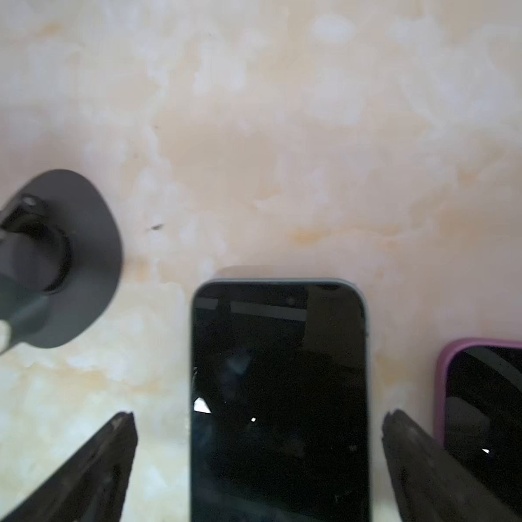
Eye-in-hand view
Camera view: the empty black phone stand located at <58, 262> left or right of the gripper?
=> Left.
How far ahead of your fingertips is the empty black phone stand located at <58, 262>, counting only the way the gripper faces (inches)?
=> Roughly 2.6 inches.
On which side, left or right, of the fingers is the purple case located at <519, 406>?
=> Right.
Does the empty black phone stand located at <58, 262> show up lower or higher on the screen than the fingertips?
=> Higher.
